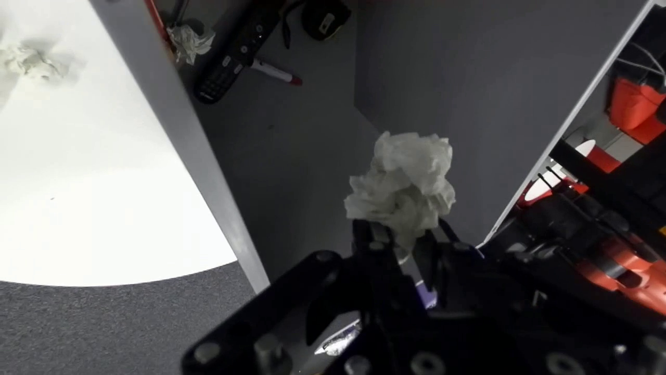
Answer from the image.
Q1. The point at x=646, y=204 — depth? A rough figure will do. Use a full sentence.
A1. From the lens, the point at x=646, y=204 is about 2303 millimeters away.

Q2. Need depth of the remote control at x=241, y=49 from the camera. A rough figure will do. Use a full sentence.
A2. From where the picture was taken, the remote control at x=241, y=49 is about 589 millimeters away.

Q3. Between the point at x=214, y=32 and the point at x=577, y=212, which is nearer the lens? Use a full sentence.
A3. Of the point at x=214, y=32 and the point at x=577, y=212, the one nearer the lens is the point at x=214, y=32.

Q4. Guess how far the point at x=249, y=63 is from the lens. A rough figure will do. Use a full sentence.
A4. Seen from the camera, the point at x=249, y=63 lies at a depth of 614 millimeters.

